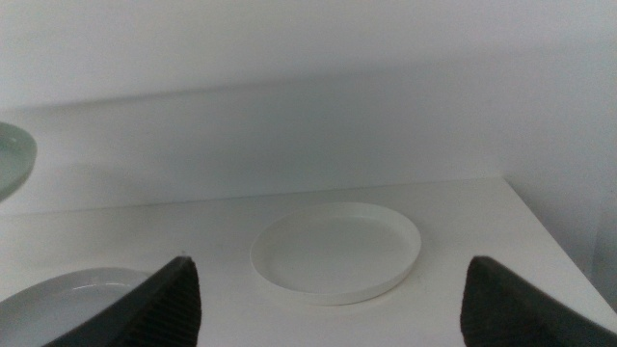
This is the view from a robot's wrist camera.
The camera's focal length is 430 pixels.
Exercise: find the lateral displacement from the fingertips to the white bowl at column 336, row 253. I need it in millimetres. 26 millimetres right.
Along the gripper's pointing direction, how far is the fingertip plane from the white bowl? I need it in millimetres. That'd be 320 millimetres.
